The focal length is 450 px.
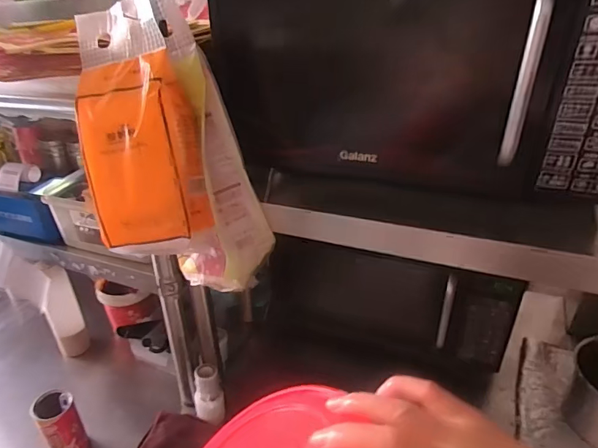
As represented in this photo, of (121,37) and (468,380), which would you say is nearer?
(121,37)

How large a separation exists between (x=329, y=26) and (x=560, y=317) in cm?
78.8

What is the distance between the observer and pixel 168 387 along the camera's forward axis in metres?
0.821

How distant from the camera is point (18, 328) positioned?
36.70 inches

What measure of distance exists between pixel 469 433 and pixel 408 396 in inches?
1.41

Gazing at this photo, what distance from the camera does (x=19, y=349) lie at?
2.937ft

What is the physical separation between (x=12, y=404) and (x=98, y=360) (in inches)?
7.18

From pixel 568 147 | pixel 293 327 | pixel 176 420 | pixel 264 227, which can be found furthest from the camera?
pixel 293 327

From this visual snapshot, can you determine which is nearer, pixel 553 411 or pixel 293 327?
pixel 553 411

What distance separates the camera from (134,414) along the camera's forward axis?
2.585 ft

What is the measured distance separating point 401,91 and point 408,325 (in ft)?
1.541

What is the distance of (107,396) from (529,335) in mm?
843

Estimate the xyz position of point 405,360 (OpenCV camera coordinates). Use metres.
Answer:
(0.207, 0.274, 0.930)

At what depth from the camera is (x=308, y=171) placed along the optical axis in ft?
2.200

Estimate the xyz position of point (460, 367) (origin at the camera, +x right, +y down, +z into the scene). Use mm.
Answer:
(298, 273, 897)

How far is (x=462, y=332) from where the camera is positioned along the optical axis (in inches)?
33.53

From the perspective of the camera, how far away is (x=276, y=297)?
1.015 metres

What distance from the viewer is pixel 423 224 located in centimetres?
67.4

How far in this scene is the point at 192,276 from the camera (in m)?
0.620

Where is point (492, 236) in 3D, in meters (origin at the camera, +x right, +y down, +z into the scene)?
(0.237, 0.018, 0.612)

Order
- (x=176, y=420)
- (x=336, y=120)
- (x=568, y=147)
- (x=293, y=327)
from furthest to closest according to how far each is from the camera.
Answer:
(x=293, y=327)
(x=176, y=420)
(x=336, y=120)
(x=568, y=147)

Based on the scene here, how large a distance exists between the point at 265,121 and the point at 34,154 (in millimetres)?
545

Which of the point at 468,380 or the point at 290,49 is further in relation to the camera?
the point at 468,380
